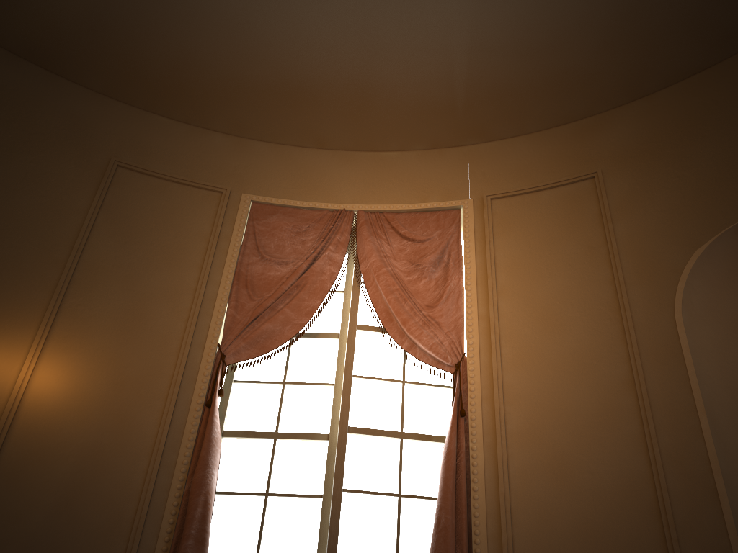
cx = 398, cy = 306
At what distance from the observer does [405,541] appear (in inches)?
118

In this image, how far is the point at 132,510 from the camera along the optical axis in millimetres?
2812

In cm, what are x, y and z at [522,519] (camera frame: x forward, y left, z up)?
(278, -54, -93)

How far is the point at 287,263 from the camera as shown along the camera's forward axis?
3675 mm

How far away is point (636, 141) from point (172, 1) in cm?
271

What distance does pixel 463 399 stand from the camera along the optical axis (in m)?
3.21

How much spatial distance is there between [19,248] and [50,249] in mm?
139

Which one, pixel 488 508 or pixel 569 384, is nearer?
pixel 488 508

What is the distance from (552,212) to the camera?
369 centimetres

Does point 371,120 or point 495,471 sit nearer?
point 495,471

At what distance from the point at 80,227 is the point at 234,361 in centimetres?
114

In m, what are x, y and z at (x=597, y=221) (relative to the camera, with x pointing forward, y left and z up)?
(3.53, -1.10, 0.47)

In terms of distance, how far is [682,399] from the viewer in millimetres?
2807

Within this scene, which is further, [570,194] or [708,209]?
[570,194]

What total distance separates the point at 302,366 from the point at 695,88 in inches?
108

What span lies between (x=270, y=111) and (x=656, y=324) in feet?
8.63

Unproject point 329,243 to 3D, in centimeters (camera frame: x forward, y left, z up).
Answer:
(382, 42, 37)

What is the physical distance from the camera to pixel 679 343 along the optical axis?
295 cm

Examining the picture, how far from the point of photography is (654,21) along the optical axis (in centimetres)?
346

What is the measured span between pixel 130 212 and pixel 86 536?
1.79 m

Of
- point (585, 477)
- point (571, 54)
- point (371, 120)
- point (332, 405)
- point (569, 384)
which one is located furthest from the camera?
point (371, 120)

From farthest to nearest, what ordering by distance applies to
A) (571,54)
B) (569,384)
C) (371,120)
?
1. (371,120)
2. (571,54)
3. (569,384)

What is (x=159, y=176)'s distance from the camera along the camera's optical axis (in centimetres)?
383
